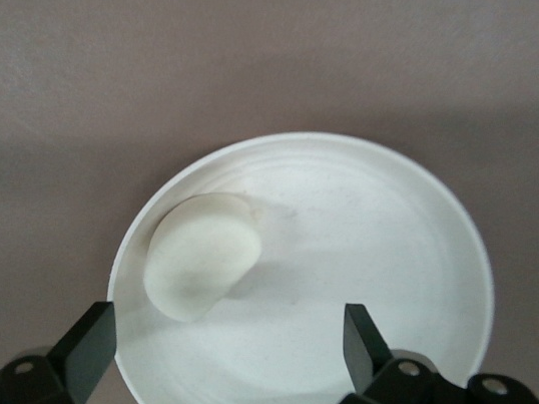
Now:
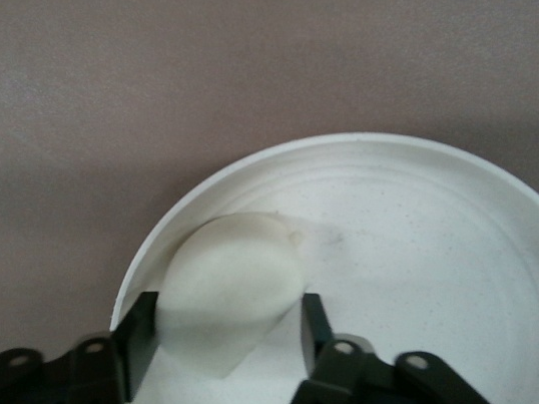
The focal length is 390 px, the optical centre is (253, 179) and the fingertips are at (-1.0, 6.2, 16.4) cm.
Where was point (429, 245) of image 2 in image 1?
[363, 219]
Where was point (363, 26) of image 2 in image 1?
[317, 43]
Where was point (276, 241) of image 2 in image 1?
[241, 216]
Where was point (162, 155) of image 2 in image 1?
[150, 144]
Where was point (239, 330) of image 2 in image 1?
[211, 284]
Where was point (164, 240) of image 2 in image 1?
[153, 214]
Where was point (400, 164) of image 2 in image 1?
[341, 156]
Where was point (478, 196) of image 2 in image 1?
[400, 183]
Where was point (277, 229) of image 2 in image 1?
[242, 206]
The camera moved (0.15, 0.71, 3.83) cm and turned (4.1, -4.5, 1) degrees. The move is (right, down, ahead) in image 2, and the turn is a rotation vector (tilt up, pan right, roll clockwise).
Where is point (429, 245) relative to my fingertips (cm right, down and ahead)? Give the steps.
In image 1: (363, 219)
Lens distortion: small
With the camera's turn undone = (363, 219) rotated by (-4.1, 4.5, -1) degrees = (399, 247)
Disparity in x = 399 - 429 = -30 px
Pixels from centre = 399 - 253 = 146 px
Depth = (focal length * move right - pixels from centre * move ahead) / disparity = (390 * 0.15 - 146 * 3.83) / (-30) = (58.5 - 559.18) / (-30) = -500.68 / (-30) = 16.7 cm
Right of the camera = (x - centre x) * depth / focal length = (429 - 253) * 16.7 / 390 = 7.5 cm
Down from the camera = (y - centre y) * depth / focal length = (245 - 179) * 16.7 / 390 = 2.8 cm
From the fingertips = (right, down, depth) - fingertips = (7.5, 2.8, 16.7) - (-1.0, 6.2, 16.4) = (8.5, -3.4, 0.3) cm
Between the fingers? no
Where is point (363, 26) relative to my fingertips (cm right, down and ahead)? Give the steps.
In image 1: (317, 43)
Lens distortion: small
With the camera's turn undone = (317, 43) rotated by (-4.1, 4.5, -1) degrees = (345, 70)
Disparity in y = 70 - 26 = 44 px
Pixels from centre = 70 - 179 = -109 px
Depth = (focal length * move down - pixels from centre * move ahead) / disparity = (390 * 0.71 - (-109) * 3.83) / 44 = (276.9 - (-417.47)) / 44 = 694.37 / 44 = 15.8 cm
Right of the camera = (x - centre x) * depth / focal length = (363 - 253) * 15.8 / 390 = 4.5 cm
Down from the camera = (y - centre y) * depth / focal length = (26 - 179) * 15.8 / 390 = -6.2 cm
From the fingertips = (right, down, depth) - fingertips = (4.5, -6.2, 15.8) - (-1.0, 6.2, 16.4) = (5.5, -12.4, -0.6) cm
Between the fingers? no
